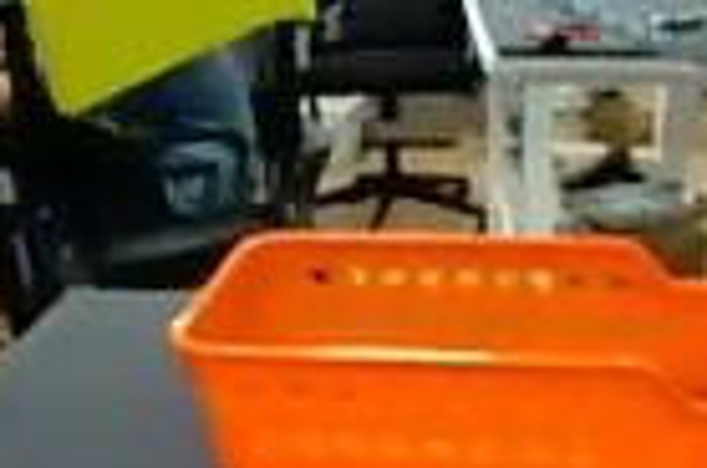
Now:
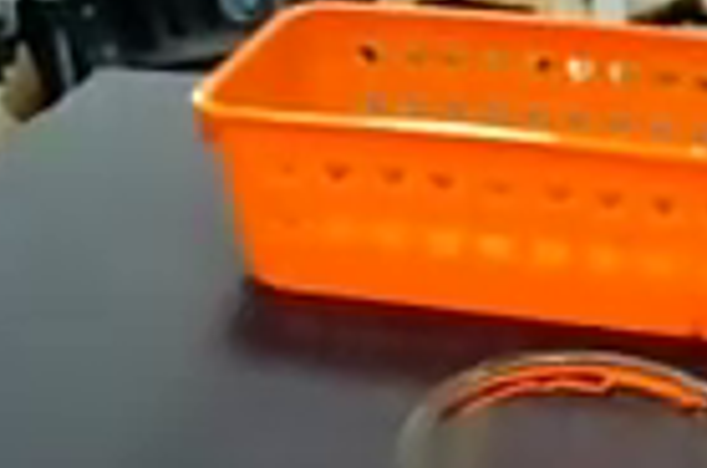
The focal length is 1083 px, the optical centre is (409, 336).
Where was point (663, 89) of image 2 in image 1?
[577, 294]
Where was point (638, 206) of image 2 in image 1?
[556, 406]
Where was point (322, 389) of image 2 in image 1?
out of view
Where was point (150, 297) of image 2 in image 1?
out of view
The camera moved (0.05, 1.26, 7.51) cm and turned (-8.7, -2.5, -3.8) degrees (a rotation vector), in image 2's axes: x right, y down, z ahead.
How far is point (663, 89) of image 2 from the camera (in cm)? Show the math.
Match in image 1: (577, 294)
Lens distortion: too large to triangulate
Estimated depth ≈ 51.4 cm
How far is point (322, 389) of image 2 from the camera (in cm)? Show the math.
Match in image 1: out of view, so can't triangulate
Estimated depth ≈ 40.9 cm
